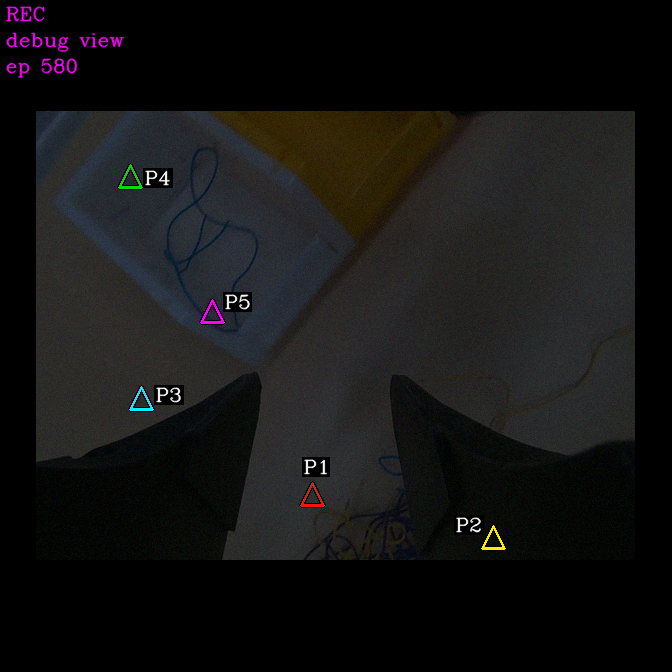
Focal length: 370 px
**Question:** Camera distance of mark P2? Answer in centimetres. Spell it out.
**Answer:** Six centimetres.

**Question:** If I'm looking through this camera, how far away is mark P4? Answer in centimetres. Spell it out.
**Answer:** Twenty-seven centimetres.

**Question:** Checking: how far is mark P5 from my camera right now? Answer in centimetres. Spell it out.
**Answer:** Thirty centimetres.

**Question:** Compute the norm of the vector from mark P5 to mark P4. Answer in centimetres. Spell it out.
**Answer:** Twelve centimetres.

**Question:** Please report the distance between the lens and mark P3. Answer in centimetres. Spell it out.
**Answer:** Thirty-one centimetres.

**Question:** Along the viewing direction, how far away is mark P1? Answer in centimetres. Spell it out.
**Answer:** Twenty-eight centimetres.

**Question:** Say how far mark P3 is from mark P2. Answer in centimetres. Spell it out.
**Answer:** Thirty-two centimetres.

